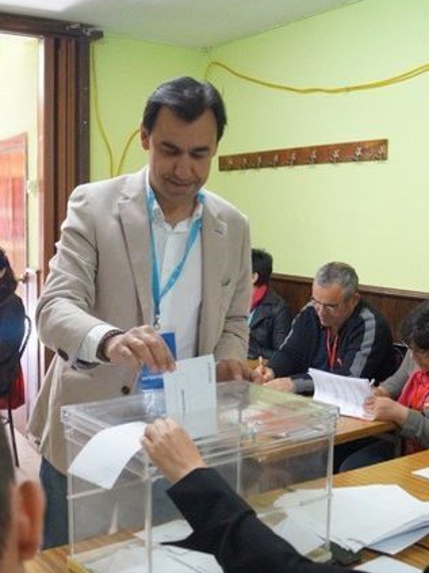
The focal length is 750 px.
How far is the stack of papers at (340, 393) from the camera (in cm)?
266.2
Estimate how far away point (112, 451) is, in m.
1.163
